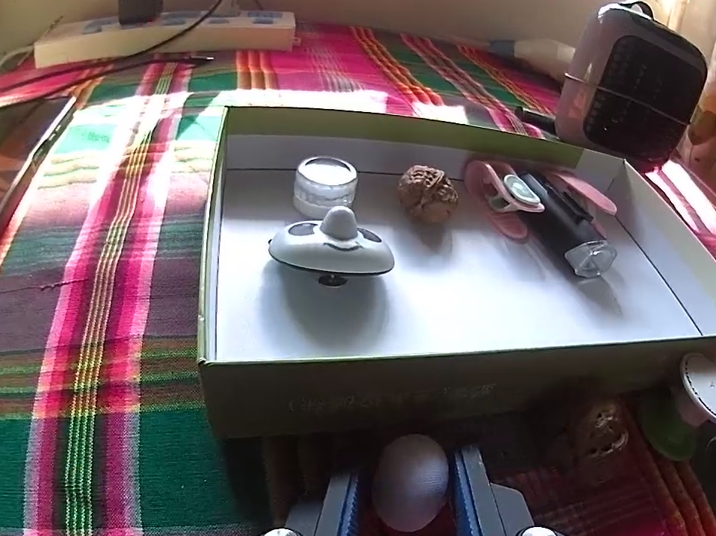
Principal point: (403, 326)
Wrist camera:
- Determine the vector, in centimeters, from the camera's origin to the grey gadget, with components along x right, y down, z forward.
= (-2.5, -3.0, 14.9)
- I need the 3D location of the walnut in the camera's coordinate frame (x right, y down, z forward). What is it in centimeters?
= (0.9, -6.1, 19.1)
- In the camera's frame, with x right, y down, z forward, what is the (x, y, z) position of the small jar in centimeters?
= (-3.4, -6.3, 18.2)
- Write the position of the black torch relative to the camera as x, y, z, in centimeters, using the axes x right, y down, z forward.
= (7.7, -5.4, 21.0)
